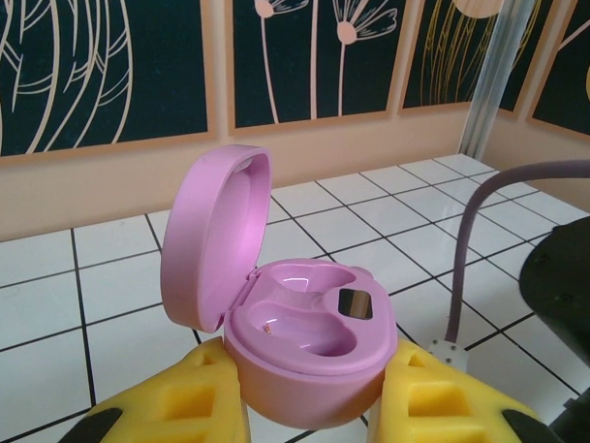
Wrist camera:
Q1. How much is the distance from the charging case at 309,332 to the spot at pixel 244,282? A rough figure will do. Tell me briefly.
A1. About 0.03 m apart.

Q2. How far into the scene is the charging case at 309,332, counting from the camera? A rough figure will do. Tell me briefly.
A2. Close to 0.09 m.

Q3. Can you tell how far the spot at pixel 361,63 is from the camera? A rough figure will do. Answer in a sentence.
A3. It's 0.66 m away.

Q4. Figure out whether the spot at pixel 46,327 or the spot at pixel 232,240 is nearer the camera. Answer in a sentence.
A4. It's the spot at pixel 232,240.

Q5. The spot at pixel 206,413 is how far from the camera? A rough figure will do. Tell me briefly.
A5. Roughly 0.07 m.

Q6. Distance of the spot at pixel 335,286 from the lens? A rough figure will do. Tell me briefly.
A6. About 0.12 m from the camera.

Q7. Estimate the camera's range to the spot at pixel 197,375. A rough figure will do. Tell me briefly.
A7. Looks like 0.07 m.

